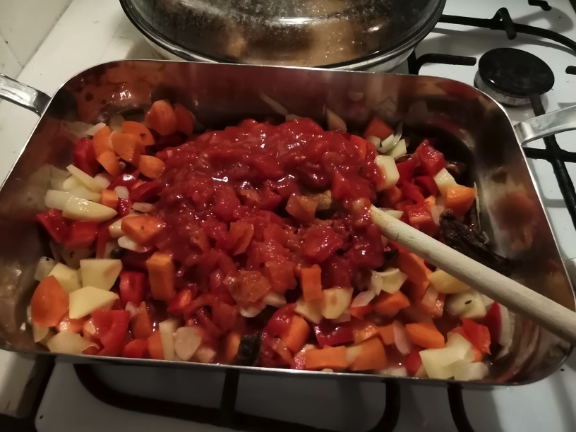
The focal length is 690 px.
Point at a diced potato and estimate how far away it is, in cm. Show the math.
Pixel: (87, 210)
Opposite edges: (64, 207), (115, 214)
Apparent size = √((115 - 64)² + (214 - 207)²) = 51 px
Actual size ≈ 3.4 cm
Distance = focal length × actual size / apparent size = 690 × 3.4 / 51 = 46.0 cm
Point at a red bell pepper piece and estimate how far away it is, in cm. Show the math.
Pixel: (111, 330)
Opposite edges: (111, 310), (112, 355)
Apparent size = √((112 - 111)² + (355 - 310)²) = 45 px
Actual size ≈ 2.7 cm
Distance = focal length × actual size / apparent size = 690 × 2.7 / 45 = 41.4 cm
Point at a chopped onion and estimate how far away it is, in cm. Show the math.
Pixel: (68, 343)
Opposite edges: (46, 342), (95, 344)
Apparent size = √((95 - 46)² + (344 - 342)²) = 49 px
Actual size ≈ 3.0 cm
Distance = focal length × actual size / apparent size = 690 × 3.0 / 49 = 42.2 cm
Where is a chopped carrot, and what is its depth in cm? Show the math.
Pixel: (49, 303)
Opposite edges: (44, 326), (53, 276)
Apparent size = √((53 - 44)² + (326 - 276)²) = 51 px
Actual size ≈ 3.1 cm
Distance = focal length × actual size / apparent size = 690 × 3.1 / 51 = 41.9 cm
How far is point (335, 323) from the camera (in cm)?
43.2
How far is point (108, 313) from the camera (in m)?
0.427
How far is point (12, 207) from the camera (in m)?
0.428
